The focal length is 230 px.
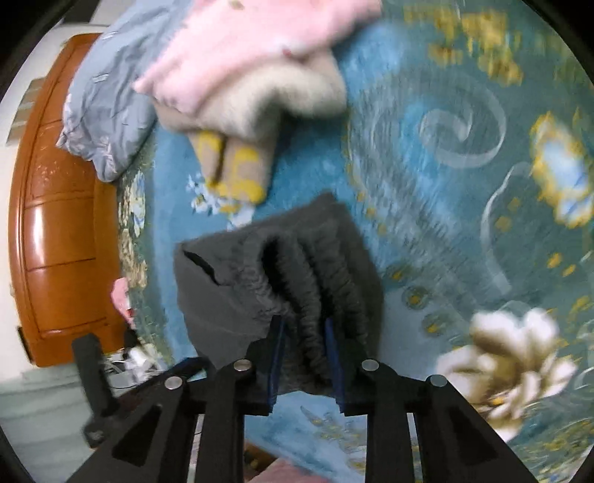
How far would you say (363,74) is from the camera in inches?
5.84

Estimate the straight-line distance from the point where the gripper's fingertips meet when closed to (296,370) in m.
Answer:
0.033

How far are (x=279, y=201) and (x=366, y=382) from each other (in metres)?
0.213

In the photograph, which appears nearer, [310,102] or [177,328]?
[310,102]

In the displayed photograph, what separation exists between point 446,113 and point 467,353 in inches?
7.69

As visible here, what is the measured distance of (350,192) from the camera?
7.79 inches

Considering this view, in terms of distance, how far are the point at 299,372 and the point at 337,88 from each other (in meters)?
0.211

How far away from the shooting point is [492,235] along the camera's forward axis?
128mm

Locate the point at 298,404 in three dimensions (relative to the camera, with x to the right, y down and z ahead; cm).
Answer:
(-0.1, 17.8, 23.8)

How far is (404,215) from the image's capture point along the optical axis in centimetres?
17.3

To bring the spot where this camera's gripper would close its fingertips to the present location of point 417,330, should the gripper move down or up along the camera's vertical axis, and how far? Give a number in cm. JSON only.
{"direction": "down", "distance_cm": 2.6}

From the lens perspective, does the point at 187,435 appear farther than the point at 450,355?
No

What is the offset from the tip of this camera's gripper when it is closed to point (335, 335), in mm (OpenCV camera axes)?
(16, -1, -28)

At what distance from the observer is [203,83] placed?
0.464 feet

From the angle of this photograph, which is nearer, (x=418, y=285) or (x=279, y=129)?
(x=418, y=285)

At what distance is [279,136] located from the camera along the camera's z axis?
226 mm

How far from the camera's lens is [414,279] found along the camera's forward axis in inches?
6.83

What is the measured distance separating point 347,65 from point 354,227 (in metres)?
0.159

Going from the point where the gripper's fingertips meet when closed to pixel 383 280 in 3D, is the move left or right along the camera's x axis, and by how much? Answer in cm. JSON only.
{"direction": "right", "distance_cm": 7.2}

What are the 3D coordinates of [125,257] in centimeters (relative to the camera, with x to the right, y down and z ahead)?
(-67.7, -0.5, 70.0)

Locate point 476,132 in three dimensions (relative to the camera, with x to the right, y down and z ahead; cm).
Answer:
(13.4, -9.5, 11.4)

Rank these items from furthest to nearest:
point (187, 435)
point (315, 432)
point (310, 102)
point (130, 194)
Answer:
1. point (130, 194)
2. point (315, 432)
3. point (310, 102)
4. point (187, 435)

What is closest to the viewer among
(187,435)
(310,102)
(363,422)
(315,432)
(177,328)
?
(187,435)

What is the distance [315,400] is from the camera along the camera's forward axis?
223mm

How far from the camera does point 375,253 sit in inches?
7.56

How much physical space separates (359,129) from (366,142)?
16 mm

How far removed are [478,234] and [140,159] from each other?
79.6 centimetres
